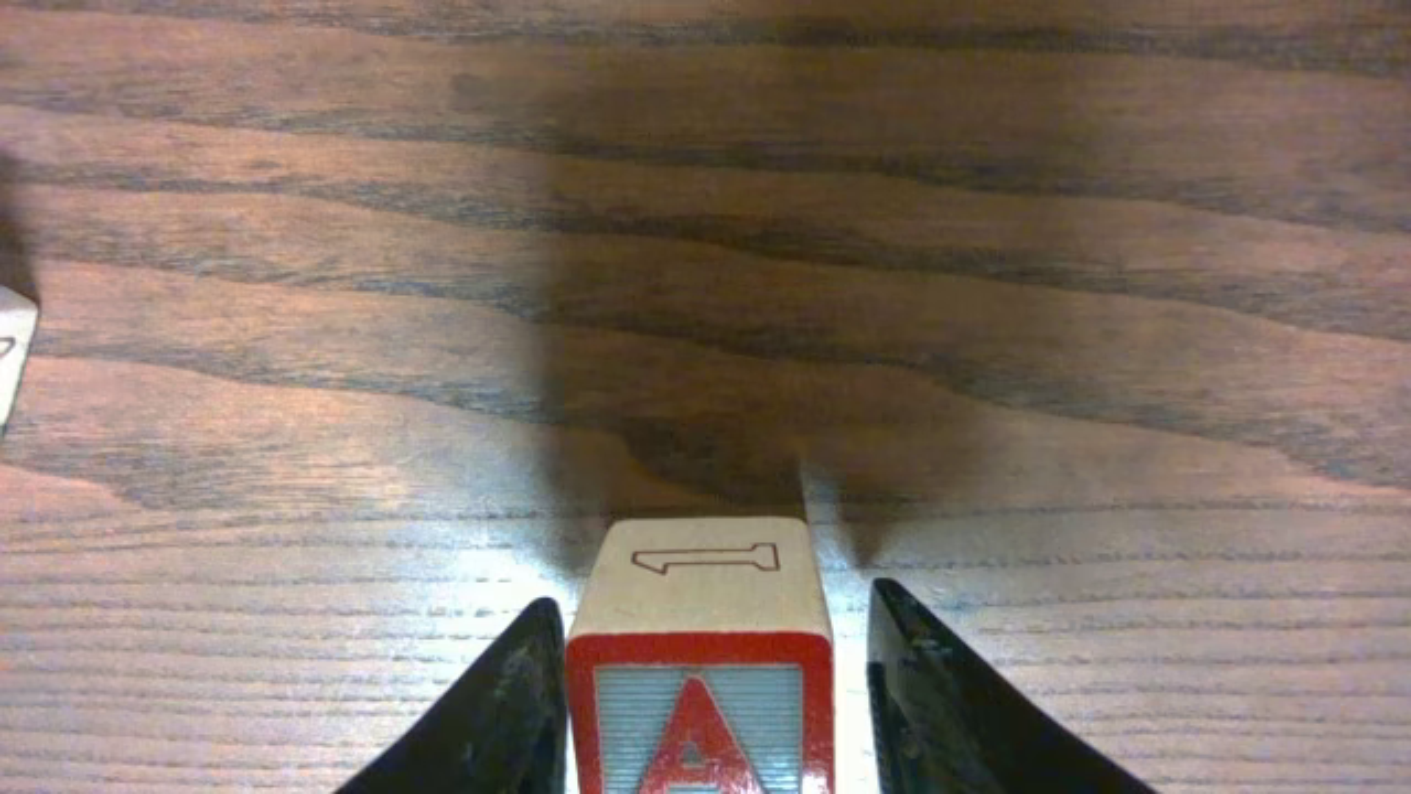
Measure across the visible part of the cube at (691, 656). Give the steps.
True span ≈ 2.8 cm
Endpoints: (567, 656), (832, 656)
Span in pixels = 832 - 567 = 265 px
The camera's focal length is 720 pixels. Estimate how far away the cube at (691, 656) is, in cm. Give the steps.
Distance = focal length * true span / span in pixels = 720 * 2.8 / 265 = 7.6 cm
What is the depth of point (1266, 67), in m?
0.09
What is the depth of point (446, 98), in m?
0.09
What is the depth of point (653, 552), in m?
0.09
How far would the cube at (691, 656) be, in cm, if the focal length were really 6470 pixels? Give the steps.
Distance = focal length * true span / span in pixels = 6470 * 2.8 / 265 = 68.4 cm
